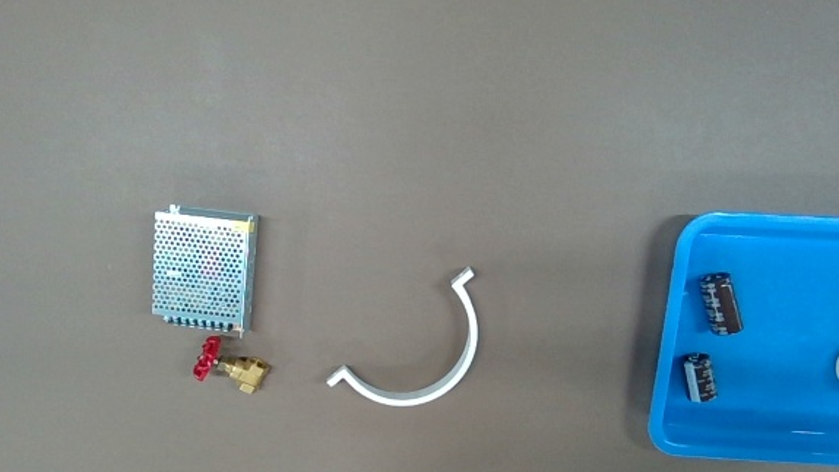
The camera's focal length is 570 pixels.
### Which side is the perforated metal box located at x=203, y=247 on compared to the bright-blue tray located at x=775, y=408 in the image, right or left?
left

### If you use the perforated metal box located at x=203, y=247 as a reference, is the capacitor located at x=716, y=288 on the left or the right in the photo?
right

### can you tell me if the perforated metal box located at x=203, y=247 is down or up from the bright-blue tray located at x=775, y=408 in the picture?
up

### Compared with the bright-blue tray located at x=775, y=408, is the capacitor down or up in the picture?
up

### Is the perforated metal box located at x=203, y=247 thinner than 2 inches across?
no

